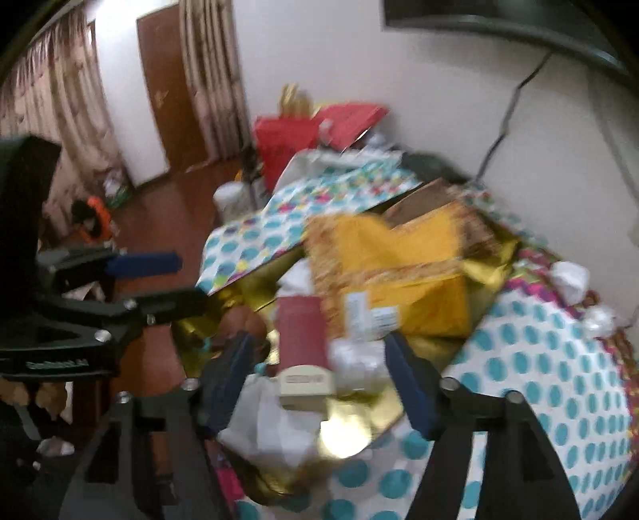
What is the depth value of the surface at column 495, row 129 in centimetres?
Roughly 29.6 centimetres from the viewpoint.
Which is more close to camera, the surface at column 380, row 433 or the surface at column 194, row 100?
That's the surface at column 380, row 433.
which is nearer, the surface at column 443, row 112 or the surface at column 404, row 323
That's the surface at column 404, row 323.
